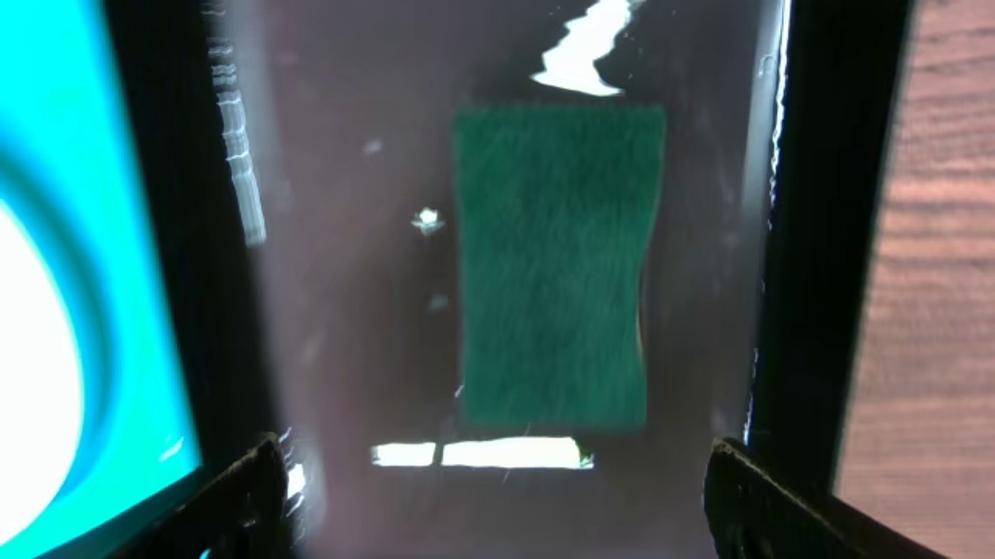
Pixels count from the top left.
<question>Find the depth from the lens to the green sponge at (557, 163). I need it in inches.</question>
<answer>5.0 inches</answer>
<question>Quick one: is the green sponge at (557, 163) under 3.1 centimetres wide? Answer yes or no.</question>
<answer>no</answer>
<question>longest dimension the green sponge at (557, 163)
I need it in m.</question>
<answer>0.089 metres</answer>
